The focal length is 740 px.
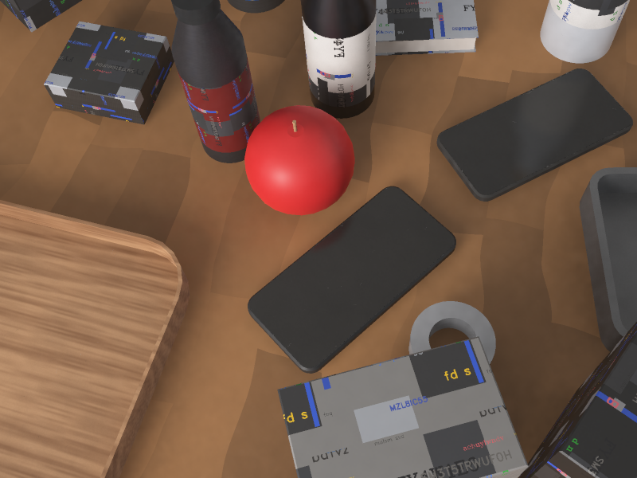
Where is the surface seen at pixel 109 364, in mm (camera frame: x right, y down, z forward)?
(-146, 88, 515)

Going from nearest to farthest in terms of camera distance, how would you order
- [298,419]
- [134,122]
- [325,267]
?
[298,419]
[325,267]
[134,122]

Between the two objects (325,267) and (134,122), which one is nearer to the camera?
(325,267)

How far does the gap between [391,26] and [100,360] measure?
0.360 m

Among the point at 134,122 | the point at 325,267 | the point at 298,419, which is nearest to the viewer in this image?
the point at 298,419

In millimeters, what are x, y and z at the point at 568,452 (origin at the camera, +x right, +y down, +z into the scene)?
(107, 91, 313)

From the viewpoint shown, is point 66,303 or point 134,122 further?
point 134,122

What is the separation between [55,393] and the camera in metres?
0.507

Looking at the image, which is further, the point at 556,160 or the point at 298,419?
the point at 556,160

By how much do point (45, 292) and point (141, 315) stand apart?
7.7 cm

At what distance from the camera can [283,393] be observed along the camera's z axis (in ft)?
1.103

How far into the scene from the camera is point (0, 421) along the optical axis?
0.500 meters

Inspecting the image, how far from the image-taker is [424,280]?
21.08 inches

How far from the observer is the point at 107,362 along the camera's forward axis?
20.32 inches

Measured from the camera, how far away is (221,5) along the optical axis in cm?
67.6

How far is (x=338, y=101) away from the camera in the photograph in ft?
1.931

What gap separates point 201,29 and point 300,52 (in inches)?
7.05

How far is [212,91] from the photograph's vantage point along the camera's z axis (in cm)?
51.4

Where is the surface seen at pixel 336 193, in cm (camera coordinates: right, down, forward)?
(1.3, -3.2, 52.9)

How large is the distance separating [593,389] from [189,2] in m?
0.326

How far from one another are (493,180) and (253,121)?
0.189 meters

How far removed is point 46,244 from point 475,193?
0.330 meters

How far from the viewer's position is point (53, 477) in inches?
18.93
